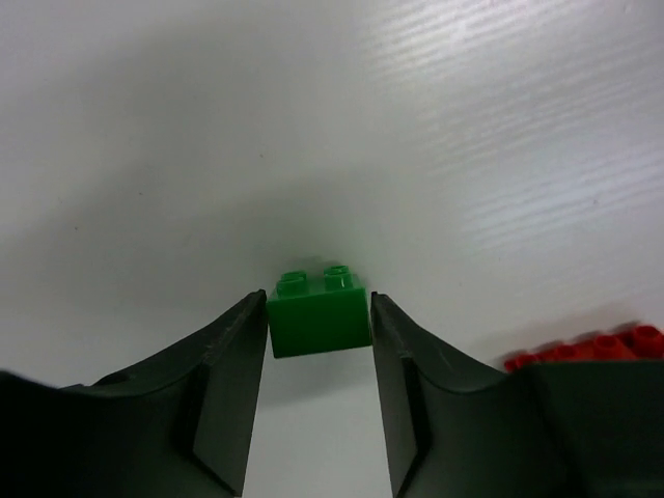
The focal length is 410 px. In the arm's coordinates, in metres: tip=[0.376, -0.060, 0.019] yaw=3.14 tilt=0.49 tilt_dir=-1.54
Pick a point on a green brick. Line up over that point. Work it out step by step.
Green brick: at (316, 311)
Where the gripper would land: (317, 300)
Gap right in the image ~ 0.000 m
Gap up in the image ~ 0.001 m
Image right, in the arm's axes = (cos(yaw), sin(yaw)) = (cos(3.14), sin(3.14)) = (-1.000, 0.002)
Image up, in the arm's axes = (-sin(yaw), cos(yaw)) = (-0.002, -1.000)
Move = gap right * image right + gap up * image up = 0.000 * (-1.000, 0.002) + 0.001 * (-0.002, -1.000) = (0.000, -0.001) m
Goal = tip + move = (0.376, -0.060) + (0.000, -0.001) = (0.376, -0.061) m
Distance to move = sqrt(0.000**2 + (-0.001)**2) = 0.001 m
Lined up to begin with (within 0.02 m)? 0.001 < 0.02, so yes
